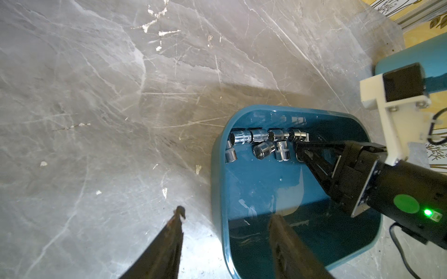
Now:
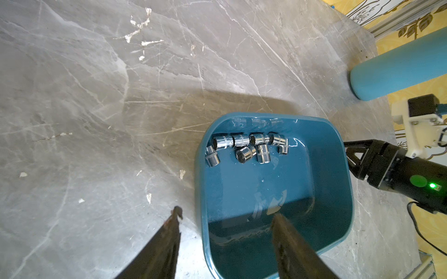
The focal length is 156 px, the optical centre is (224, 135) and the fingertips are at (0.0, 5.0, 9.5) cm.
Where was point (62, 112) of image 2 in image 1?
[81, 102]
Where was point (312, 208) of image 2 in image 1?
[332, 211]
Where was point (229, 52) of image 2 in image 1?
[247, 43]
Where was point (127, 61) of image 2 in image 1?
[144, 51]
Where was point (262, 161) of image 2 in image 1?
[281, 159]
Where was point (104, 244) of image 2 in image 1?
[120, 238]
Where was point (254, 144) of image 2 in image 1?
[273, 141]
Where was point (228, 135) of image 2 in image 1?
[246, 130]
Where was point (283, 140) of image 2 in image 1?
[303, 136]
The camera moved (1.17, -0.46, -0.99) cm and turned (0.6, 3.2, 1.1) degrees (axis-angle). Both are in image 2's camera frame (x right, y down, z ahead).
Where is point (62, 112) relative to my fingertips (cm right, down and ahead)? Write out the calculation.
Same point in image 1: (81, 102)
Lens distortion: small
Corrected for the turn = (81, 102) rotated by (-0.6, -3.2, -1.1) degrees = (64, 105)
Disparity in y = 105 - 112 = -7 px, too small to triangulate
Depth ≈ 15.6 cm
Right of the camera = (x - centre x) * depth / focal length = (62 - 224) * 15.6 / 156 = -16.2 cm
Down from the camera = (y - centre y) * depth / focal length = (112 - 135) * 15.6 / 156 = -2.3 cm
From the fingertips = (right, down, depth) - fingertips = (-16.2, -2.3, 15.6) - (0.0, 5.0, 9.5) = (-16.2, -7.3, 6.1) cm
Between the fingers? no
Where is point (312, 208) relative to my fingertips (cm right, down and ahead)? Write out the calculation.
Same point in image 1: (332, 211)
Lens distortion: small
Corrected for the turn = (332, 211) rotated by (-0.6, -3.2, -1.1) degrees = (321, 208)
Disparity in x = 321 - 312 = 9 px, too small to triangulate
Depth ≈ 27.8 cm
Right of the camera ≈ 15.8 cm
Down from the camera ≈ 12.2 cm
From the fingertips = (right, down, depth) - fingertips = (15.8, 12.2, 27.8) - (0.0, 5.0, 9.5) = (15.8, 7.2, 18.3) cm
Between the fingers? no
